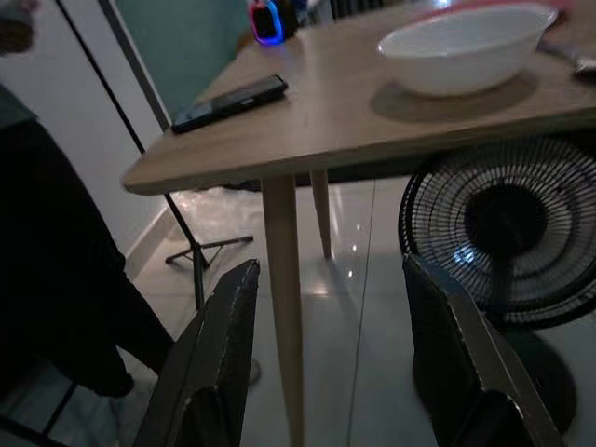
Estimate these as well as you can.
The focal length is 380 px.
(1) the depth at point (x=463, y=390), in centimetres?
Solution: Roughly 7.2 cm.
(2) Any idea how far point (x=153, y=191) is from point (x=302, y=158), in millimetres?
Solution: Roughly 207 mm.
